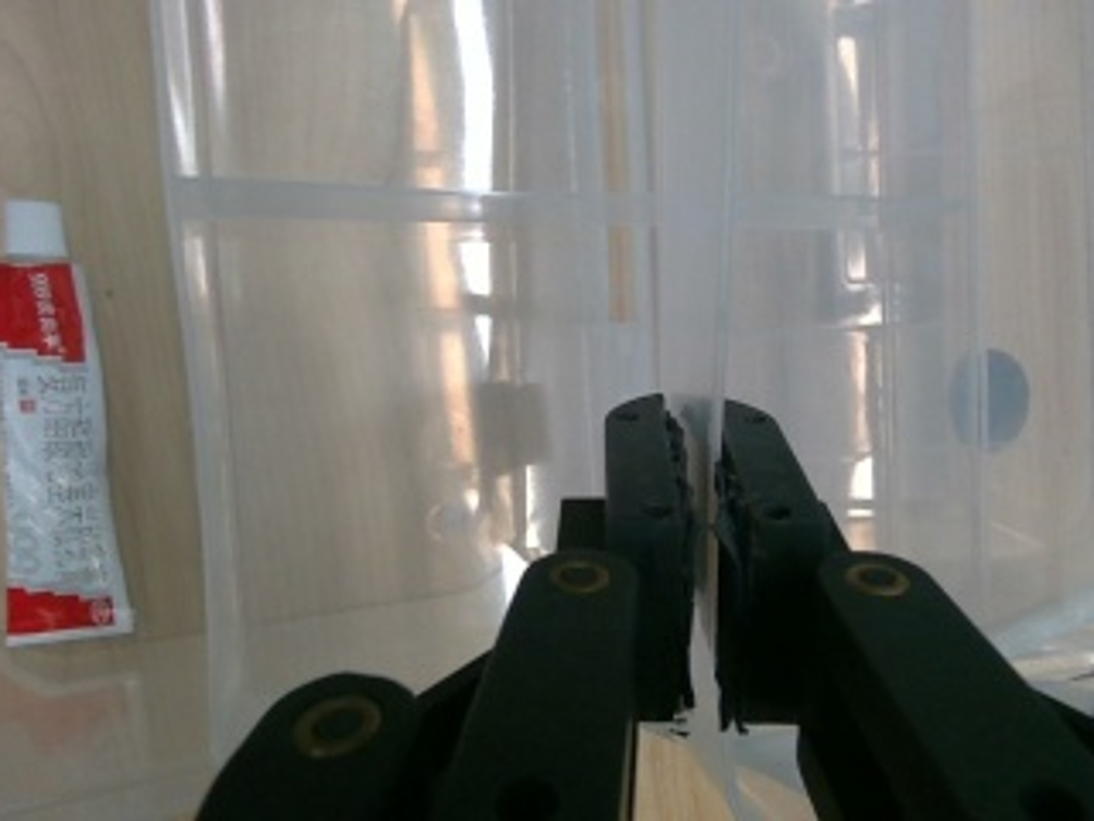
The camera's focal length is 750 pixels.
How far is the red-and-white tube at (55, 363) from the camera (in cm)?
23.2
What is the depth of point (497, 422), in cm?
28.1
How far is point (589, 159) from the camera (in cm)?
27.7
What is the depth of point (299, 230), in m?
0.255
